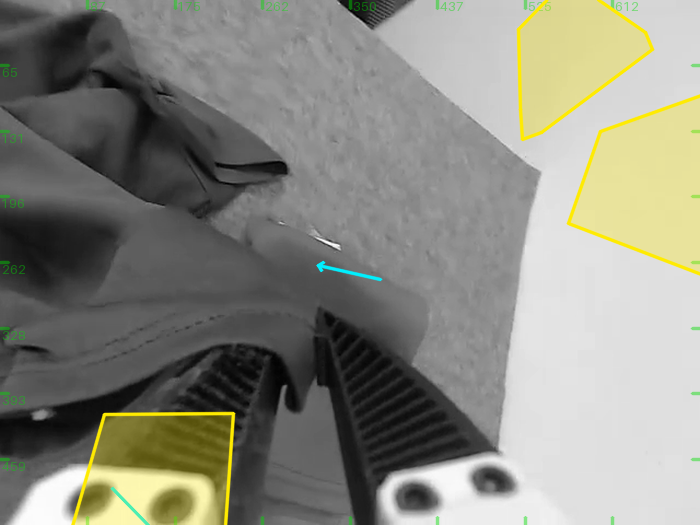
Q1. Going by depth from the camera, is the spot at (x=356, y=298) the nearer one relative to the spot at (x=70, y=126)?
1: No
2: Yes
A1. 1: No

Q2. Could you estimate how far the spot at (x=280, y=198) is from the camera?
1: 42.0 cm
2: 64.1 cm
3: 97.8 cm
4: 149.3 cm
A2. 1: 42.0 cm

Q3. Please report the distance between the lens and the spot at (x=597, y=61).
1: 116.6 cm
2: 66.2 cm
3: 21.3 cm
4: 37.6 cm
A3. 2: 66.2 cm

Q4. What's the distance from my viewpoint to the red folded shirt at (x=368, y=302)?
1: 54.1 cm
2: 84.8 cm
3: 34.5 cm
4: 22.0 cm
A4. 3: 34.5 cm

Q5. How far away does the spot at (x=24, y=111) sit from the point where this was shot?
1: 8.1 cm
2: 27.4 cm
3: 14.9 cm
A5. 2: 27.4 cm

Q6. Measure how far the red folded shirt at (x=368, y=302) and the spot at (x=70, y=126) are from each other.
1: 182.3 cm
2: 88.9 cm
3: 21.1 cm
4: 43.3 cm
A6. 3: 21.1 cm

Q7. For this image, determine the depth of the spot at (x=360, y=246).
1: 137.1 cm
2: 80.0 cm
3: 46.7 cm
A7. 3: 46.7 cm

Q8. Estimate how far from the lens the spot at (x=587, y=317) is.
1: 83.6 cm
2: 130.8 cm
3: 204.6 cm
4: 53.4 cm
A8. 4: 53.4 cm

